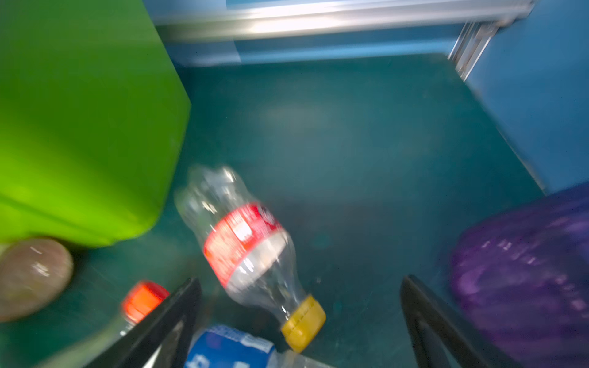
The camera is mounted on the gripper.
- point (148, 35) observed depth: 9.2 inches
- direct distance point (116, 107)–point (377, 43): 15.4 inches
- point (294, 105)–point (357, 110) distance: 3.7 inches
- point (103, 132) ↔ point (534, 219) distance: 11.8 inches
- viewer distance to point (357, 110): 12.1 inches
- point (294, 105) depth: 12.7 inches
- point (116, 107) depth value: 7.1 inches
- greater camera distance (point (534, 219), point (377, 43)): point (377, 43)
